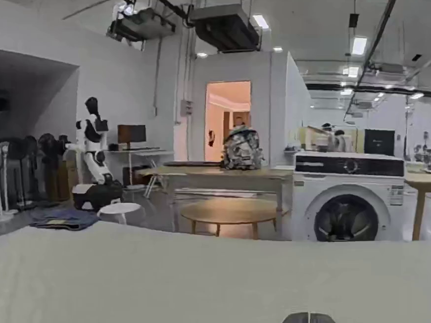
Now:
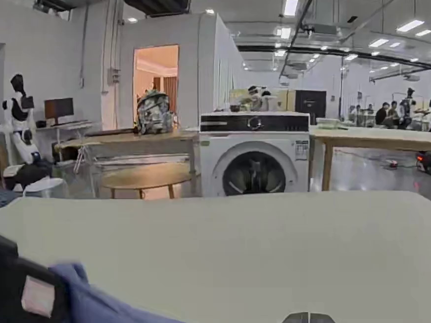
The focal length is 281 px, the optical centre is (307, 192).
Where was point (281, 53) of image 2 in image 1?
[348, 92]
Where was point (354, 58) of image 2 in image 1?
[420, 96]
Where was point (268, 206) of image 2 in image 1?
[381, 255]
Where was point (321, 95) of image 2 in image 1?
[390, 134]
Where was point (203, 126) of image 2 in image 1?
[298, 166]
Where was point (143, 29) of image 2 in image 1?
[215, 64]
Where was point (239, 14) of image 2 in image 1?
[307, 52]
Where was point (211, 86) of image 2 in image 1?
[282, 123]
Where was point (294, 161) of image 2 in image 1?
[388, 206]
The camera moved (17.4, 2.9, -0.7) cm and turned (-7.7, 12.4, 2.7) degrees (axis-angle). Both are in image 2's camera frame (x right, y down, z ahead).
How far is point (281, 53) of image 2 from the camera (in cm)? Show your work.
Match in image 1: (348, 92)
Lens distortion: too large to triangulate
Estimated depth ~ 786.9 cm
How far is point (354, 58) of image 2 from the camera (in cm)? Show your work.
Match in image 1: (420, 96)
Lens distortion: too large to triangulate
Estimated depth ~ 783.9 cm
